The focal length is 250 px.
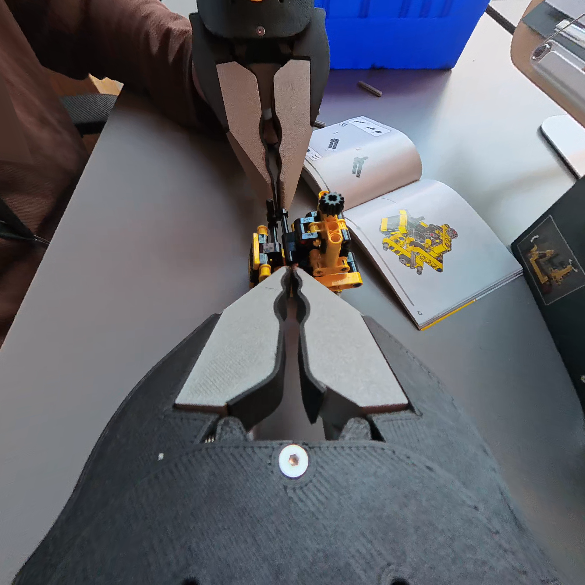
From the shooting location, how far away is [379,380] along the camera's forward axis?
71mm

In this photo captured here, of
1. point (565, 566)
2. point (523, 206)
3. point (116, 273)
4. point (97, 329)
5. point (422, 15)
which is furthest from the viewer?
point (422, 15)

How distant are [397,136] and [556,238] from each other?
0.504ft

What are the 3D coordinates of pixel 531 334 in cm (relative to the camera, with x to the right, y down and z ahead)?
(16.3, 2.8, 16.8)

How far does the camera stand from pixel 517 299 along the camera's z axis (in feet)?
0.589

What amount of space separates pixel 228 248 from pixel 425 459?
0.191m

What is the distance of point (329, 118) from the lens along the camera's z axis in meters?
0.292

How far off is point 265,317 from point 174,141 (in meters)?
0.286

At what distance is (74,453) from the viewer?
142 millimetres

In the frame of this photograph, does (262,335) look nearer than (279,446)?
No

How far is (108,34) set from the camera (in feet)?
0.889

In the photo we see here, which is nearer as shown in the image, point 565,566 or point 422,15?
point 565,566

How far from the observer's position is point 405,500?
45mm

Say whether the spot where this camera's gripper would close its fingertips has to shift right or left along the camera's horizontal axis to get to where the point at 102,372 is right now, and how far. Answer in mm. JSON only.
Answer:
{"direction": "left", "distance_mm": 126}

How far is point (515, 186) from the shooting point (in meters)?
0.232

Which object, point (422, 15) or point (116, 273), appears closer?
point (116, 273)

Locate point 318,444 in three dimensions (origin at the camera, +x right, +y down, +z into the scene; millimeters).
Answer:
(6, 33, 53)

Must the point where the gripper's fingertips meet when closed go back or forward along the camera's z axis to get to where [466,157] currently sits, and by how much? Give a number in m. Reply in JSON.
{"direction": "forward", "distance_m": 0.100}

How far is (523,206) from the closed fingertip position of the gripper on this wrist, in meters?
0.228

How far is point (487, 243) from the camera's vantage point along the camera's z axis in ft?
0.647

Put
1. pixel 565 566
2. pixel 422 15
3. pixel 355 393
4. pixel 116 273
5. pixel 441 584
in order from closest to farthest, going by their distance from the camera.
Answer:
pixel 441 584 → pixel 355 393 → pixel 565 566 → pixel 116 273 → pixel 422 15

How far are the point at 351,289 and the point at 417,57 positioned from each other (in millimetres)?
360

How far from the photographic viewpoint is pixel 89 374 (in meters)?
0.163

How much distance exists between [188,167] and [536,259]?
1.032ft

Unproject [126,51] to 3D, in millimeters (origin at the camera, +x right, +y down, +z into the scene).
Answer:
(-187, -272, 276)

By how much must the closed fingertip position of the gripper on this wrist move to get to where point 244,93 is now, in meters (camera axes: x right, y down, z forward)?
(-0.032, -0.118, 0.010)

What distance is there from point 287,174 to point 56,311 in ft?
0.652
